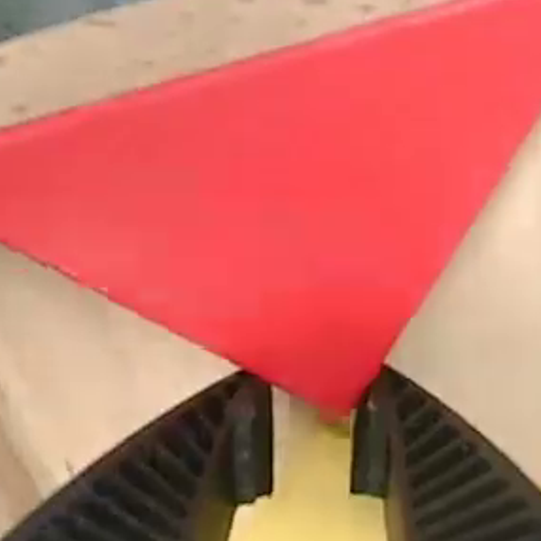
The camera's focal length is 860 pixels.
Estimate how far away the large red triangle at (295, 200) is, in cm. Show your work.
Real size: about 5.8 cm
Endpoints: (254, 57), (353, 403)
Size in pixels = sqrt((353 - 254)^2 + (403 - 57)^2) = 360 px
Distance = focal length * real size / size in pixels = 860 * 5.8 / 360 = 13.9 cm
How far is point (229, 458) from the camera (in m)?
0.115
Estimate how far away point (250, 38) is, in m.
0.126
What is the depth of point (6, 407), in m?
0.151
